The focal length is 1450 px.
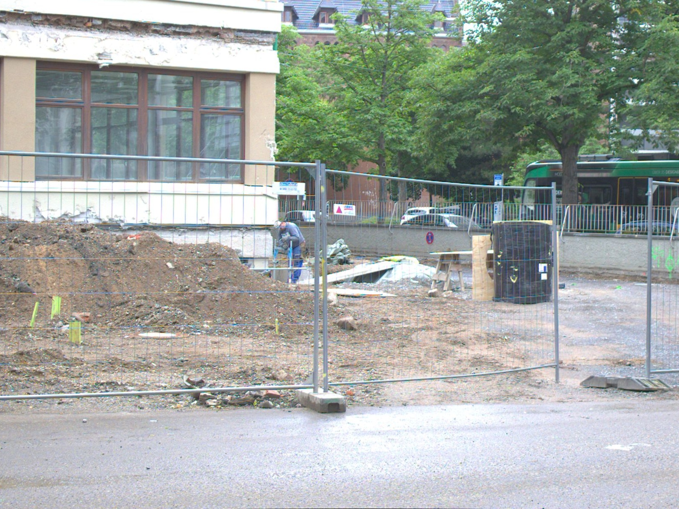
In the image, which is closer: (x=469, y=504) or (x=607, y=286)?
(x=469, y=504)

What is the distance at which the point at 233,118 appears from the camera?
33.4 meters

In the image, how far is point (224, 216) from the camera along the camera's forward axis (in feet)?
108

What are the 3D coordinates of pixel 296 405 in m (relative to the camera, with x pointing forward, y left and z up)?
(12.08, 0.35, -1.25)

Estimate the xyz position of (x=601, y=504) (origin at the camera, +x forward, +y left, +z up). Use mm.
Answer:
(8089, -1456, -1381)

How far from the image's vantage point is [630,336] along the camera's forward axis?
19.9 metres

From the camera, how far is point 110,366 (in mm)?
13807

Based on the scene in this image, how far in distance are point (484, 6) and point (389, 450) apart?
35301mm

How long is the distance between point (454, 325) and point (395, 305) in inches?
138

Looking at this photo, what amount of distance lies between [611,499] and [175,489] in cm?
252

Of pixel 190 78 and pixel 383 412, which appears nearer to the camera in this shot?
pixel 383 412

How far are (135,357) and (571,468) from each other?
699cm

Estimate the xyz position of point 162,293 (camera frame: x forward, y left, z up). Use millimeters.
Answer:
(20470, 2484, -546)

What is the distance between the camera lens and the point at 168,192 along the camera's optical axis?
32296mm

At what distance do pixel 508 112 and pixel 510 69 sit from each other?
4.20 ft

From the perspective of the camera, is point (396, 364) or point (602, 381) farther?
point (396, 364)

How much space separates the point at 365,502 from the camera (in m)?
8.14

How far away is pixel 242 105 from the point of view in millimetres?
33371

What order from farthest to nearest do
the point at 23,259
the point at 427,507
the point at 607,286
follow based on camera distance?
the point at 607,286
the point at 23,259
the point at 427,507

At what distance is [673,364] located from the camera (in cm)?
1688

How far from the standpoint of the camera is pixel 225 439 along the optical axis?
34.3 feet

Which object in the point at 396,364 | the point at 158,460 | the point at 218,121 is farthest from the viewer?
the point at 218,121

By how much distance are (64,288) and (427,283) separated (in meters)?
12.0
